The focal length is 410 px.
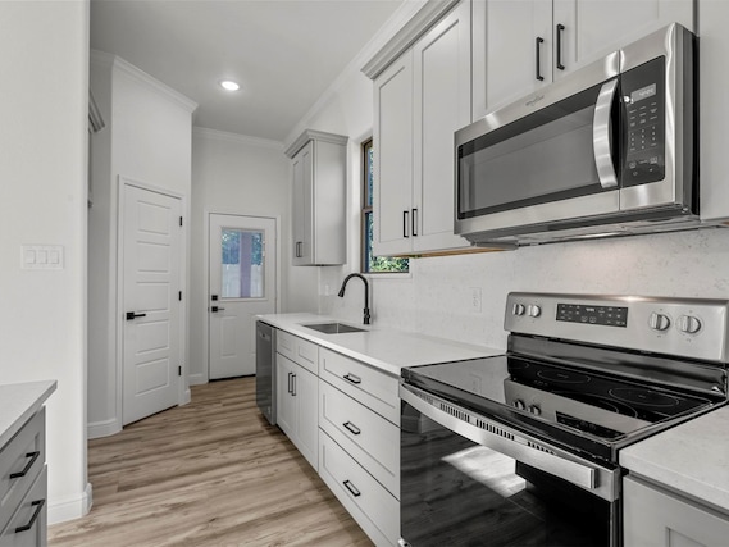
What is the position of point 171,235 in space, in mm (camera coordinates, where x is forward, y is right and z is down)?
(3981, -1854, -368)

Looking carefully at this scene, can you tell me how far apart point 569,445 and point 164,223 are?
3921mm

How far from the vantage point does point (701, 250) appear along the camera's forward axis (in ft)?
3.81

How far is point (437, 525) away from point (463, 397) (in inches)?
18.3

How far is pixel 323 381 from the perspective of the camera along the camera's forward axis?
229 centimetres

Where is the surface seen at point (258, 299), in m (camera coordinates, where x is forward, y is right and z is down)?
(5.20, -1.34, 0.33)

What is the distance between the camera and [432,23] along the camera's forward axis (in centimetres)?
187

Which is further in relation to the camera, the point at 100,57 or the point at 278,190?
the point at 278,190

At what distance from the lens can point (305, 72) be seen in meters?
3.60

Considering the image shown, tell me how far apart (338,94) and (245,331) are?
301 centimetres

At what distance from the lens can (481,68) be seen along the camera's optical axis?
1577 millimetres

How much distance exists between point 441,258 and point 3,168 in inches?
86.5

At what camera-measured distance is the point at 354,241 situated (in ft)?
11.6

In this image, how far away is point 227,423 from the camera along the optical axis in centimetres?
351

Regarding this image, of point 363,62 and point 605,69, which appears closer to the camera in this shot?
point 605,69

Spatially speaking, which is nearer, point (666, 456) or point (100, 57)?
point (666, 456)

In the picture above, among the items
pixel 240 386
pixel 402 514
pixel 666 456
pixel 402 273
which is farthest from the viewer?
pixel 240 386

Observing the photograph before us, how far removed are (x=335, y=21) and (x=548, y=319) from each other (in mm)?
2512

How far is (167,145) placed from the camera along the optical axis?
3.95 metres

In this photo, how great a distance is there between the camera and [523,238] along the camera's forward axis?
1.57 meters

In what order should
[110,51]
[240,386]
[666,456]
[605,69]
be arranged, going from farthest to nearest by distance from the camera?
[240,386]
[110,51]
[605,69]
[666,456]

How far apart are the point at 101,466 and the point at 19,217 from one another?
1.70 meters

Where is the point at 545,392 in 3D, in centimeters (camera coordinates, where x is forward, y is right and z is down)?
(118, 53, 35)
